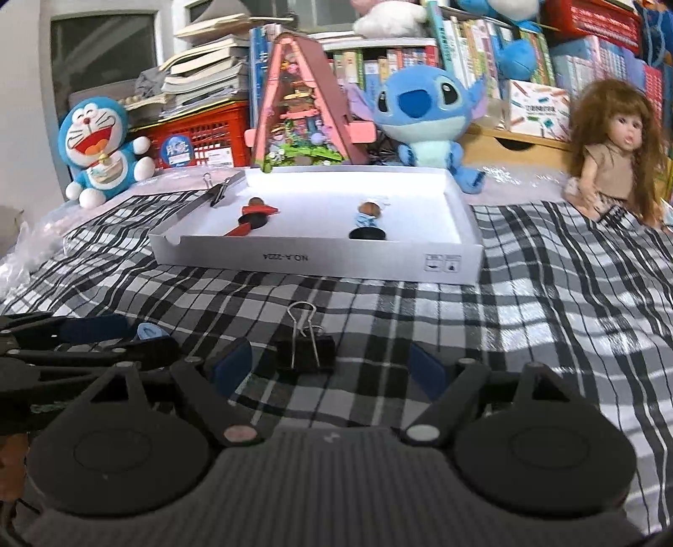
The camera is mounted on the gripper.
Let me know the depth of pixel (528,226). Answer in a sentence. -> In camera coordinates, pixel (528,226) has a depth of 28.0 cm.
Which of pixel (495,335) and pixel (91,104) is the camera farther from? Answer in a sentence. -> Of pixel (495,335) and pixel (91,104), the one sitting further away is pixel (91,104).
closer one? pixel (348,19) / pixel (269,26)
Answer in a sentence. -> In the comparison between pixel (348,19) and pixel (269,26), the closer to the camera is pixel (269,26).
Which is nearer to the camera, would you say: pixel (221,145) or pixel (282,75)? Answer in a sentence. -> Checking pixel (221,145) against pixel (282,75), the one with less depth is pixel (282,75).
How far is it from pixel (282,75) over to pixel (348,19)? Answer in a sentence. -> Between pixel (282,75) and pixel (348,19), the distance is 45.7 cm.
